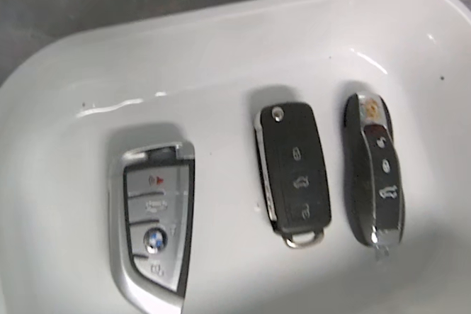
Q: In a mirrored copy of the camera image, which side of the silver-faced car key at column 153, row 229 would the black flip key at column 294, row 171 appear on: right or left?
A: left
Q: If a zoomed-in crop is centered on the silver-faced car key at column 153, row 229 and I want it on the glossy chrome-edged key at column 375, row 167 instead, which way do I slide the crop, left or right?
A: right
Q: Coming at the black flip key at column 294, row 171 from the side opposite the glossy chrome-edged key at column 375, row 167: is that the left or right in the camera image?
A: left
